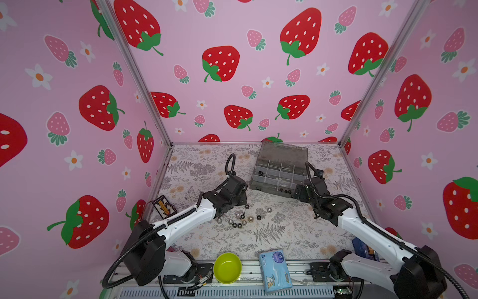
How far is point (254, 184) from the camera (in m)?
1.024
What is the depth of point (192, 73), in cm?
91.3
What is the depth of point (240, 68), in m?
0.899
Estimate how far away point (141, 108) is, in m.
0.981
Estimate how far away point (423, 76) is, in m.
0.708
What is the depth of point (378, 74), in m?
0.895
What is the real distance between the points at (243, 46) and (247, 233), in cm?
86.5
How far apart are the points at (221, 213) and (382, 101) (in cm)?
95.6
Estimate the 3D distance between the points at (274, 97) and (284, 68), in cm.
16.1
